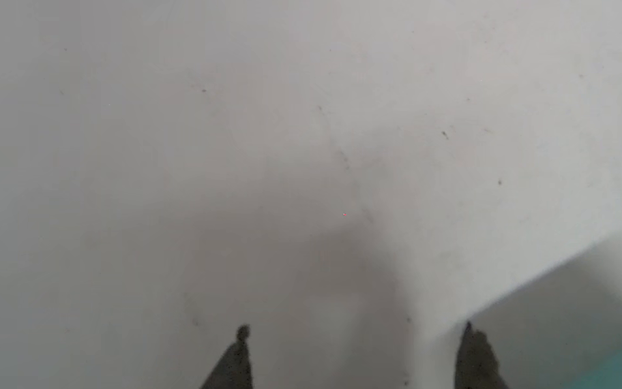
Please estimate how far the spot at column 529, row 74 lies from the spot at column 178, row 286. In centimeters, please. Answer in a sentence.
The distance separating the spot at column 529, row 74 and the spot at column 178, row 286 is roughly 11.7 centimetres.
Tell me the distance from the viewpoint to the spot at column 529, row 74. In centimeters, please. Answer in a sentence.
The estimated depth of the spot at column 529, row 74 from the camera is 12.7 centimetres.
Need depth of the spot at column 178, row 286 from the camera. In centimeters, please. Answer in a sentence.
The spot at column 178, row 286 is at a depth of 13.0 centimetres.
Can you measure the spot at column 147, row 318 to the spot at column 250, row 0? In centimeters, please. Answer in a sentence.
Going straight from the spot at column 147, row 318 to the spot at column 250, row 0 covers 9.5 centimetres.
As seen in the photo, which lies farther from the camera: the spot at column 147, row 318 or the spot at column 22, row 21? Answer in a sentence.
Comparing the spot at column 22, row 21 and the spot at column 147, row 318, the more distant object is the spot at column 22, row 21.
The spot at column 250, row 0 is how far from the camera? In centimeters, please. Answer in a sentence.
The photo places the spot at column 250, row 0 at a depth of 14.4 centimetres.
